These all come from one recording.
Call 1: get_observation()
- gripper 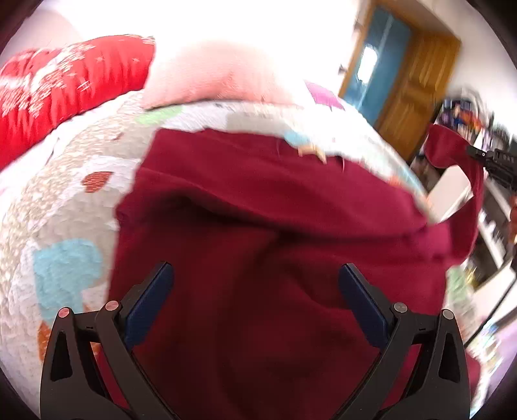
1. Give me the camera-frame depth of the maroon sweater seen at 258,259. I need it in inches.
Approximately 5.3 in.
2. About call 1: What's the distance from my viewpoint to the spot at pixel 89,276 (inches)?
Approximately 4.4 in.
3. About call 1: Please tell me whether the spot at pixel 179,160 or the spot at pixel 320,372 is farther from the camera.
The spot at pixel 179,160.
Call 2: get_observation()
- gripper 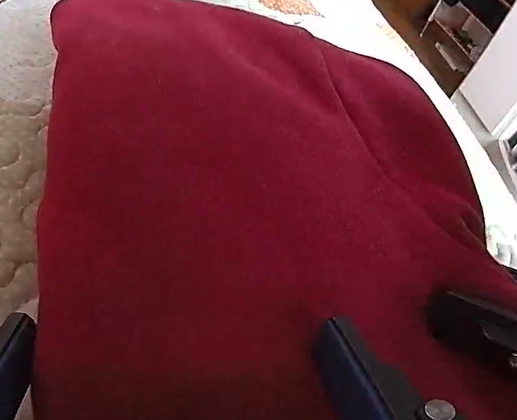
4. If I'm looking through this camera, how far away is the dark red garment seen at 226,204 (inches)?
Approximately 5.0 in.
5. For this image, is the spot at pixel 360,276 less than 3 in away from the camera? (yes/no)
No.
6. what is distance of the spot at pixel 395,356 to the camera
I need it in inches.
Approximately 4.9 in.
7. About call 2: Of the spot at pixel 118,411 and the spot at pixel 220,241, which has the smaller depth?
The spot at pixel 118,411.
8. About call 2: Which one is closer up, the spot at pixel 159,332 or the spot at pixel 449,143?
The spot at pixel 159,332.
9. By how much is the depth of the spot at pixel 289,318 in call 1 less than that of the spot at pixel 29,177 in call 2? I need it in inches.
2.3 in.
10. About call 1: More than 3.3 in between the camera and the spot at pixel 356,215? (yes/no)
Yes.
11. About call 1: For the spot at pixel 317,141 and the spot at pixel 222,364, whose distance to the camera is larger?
The spot at pixel 317,141.
